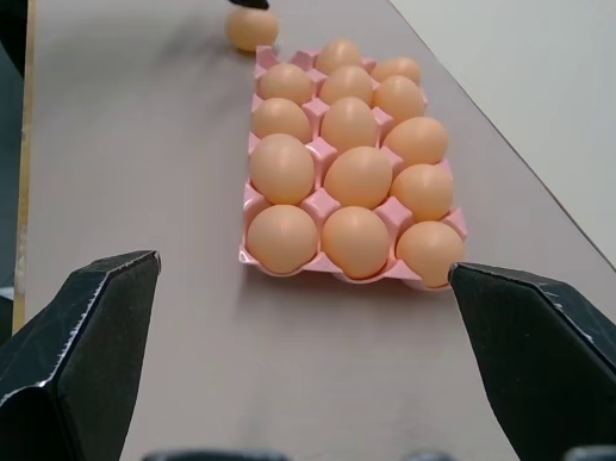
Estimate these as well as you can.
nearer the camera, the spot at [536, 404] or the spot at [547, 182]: the spot at [536, 404]
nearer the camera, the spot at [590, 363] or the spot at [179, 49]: the spot at [590, 363]
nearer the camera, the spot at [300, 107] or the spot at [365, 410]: the spot at [365, 410]
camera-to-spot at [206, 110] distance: 38 centimeters
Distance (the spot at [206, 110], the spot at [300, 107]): 9 centimeters
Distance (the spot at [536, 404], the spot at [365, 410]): 17 centimeters
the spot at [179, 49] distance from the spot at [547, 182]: 33 centimeters
